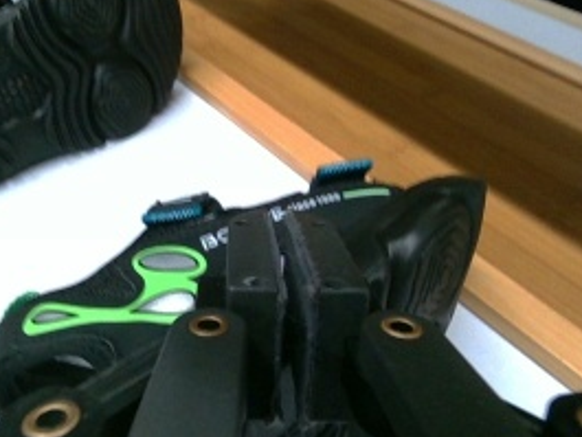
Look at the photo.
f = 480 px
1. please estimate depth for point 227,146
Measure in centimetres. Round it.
27 centimetres.
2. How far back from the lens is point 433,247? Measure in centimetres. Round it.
11 centimetres.
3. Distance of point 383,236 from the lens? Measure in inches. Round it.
4 inches.
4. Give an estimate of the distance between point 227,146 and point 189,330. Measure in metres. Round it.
0.21 metres.
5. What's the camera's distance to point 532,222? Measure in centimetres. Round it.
25 centimetres.
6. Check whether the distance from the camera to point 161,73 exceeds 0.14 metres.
Yes.
